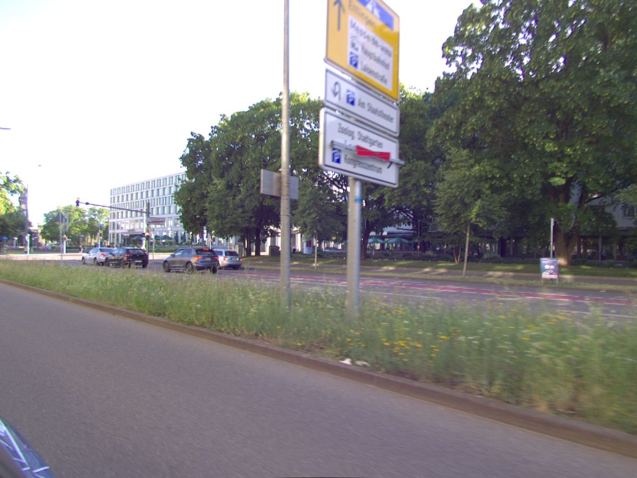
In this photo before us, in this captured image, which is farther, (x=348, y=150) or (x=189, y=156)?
(x=189, y=156)

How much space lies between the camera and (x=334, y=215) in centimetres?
3096

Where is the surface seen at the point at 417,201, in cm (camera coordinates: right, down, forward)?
(663, -244, 2655)

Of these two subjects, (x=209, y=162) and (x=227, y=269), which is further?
(x=209, y=162)

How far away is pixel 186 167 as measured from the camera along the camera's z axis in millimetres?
39444

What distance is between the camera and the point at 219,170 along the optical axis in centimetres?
3721

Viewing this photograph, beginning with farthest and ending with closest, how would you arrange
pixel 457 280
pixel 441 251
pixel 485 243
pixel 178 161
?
1. pixel 441 251
2. pixel 178 161
3. pixel 485 243
4. pixel 457 280

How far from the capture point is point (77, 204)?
3809 cm

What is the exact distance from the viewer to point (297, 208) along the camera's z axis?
29.5 metres

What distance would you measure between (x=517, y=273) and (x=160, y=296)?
21139 mm

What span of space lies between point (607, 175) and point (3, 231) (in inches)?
3654

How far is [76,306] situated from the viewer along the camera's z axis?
31.4ft

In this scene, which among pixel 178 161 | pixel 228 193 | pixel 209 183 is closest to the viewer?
pixel 228 193

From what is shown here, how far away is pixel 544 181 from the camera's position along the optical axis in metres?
19.6

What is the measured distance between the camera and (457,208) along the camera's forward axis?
20283mm

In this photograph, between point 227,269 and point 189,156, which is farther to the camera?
point 189,156

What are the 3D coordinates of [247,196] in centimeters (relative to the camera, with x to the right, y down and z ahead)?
(-596, -350, 3358)

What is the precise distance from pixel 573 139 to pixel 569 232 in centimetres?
717

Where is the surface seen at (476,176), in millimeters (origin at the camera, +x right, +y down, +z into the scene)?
(8049, -3108, 20123)

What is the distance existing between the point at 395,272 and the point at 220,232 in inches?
611

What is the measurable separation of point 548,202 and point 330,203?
50.6 feet

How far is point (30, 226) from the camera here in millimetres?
80561

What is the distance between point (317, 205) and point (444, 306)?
1790cm
